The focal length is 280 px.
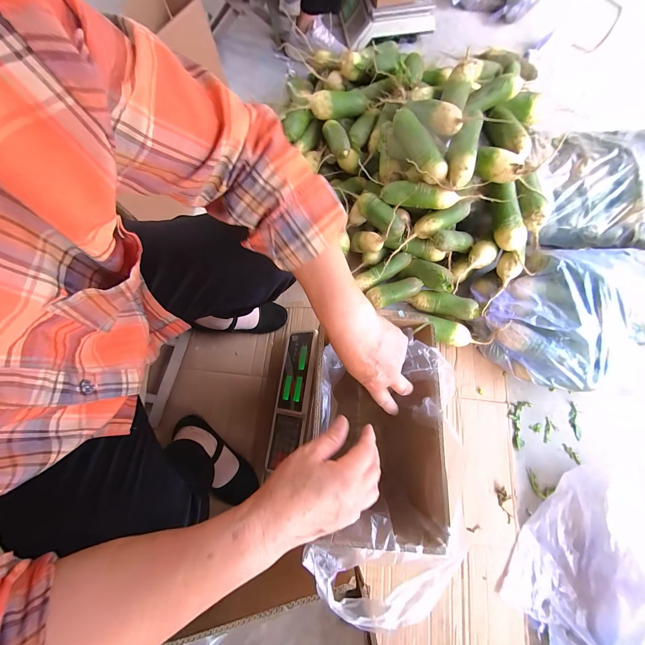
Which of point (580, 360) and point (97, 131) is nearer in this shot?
point (97, 131)

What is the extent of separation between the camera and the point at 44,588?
19.0 cm

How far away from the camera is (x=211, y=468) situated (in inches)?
20.15

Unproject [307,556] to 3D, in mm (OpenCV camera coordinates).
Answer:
(-16, 243, 286)

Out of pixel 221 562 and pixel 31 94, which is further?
pixel 221 562

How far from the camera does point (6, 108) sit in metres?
0.130

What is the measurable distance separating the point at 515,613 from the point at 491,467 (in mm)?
271

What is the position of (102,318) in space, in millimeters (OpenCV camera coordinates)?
(-202, -3, 254)

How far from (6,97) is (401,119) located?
2.209 feet

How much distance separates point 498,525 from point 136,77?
895mm

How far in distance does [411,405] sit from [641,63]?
189.2 cm

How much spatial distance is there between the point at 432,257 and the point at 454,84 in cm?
41.8

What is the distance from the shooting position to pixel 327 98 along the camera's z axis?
0.735 meters

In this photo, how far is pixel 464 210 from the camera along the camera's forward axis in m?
0.666

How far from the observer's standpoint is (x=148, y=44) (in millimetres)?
172

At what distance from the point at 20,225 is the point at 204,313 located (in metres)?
0.261

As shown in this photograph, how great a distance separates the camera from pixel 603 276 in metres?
0.611

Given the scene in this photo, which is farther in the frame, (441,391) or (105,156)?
(441,391)

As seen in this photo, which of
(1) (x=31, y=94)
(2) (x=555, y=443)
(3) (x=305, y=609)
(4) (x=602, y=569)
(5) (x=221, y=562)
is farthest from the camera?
(2) (x=555, y=443)

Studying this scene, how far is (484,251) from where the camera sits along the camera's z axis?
68.3 cm

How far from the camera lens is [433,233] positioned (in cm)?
67.2

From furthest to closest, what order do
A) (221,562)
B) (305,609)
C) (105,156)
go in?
(305,609), (221,562), (105,156)

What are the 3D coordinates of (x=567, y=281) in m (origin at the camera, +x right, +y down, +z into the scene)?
(0.557, -0.093, 0.624)
